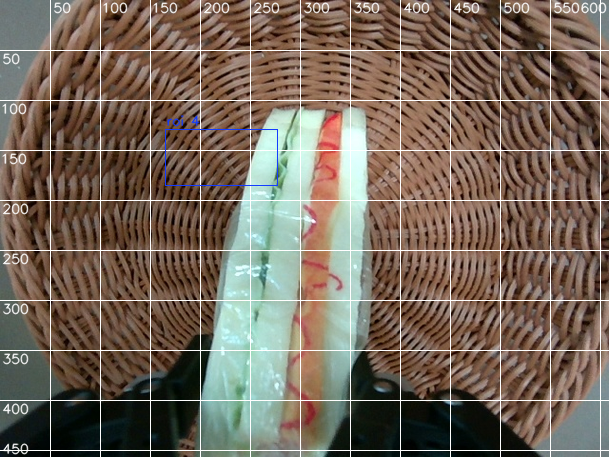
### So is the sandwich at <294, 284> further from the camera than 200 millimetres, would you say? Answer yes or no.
no

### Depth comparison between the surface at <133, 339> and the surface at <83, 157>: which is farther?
The surface at <133, 339> is deeper.

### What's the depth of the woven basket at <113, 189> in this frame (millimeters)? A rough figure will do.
It's roughly 203 millimetres from the lens.

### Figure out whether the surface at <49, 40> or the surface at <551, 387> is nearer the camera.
The surface at <49, 40>.

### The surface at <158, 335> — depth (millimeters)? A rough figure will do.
About 226 millimetres.

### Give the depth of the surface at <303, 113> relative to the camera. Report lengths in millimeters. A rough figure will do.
About 174 millimetres.

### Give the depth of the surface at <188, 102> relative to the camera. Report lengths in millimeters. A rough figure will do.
Estimated at 194 millimetres.

